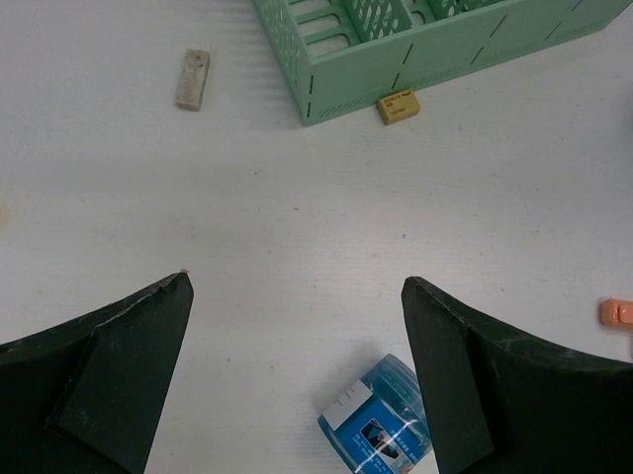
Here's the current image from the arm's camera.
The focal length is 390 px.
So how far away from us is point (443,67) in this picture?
33.5 centimetres

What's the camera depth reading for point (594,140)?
36.0 centimetres

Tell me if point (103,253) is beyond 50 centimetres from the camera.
no

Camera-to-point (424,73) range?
33.3 centimetres

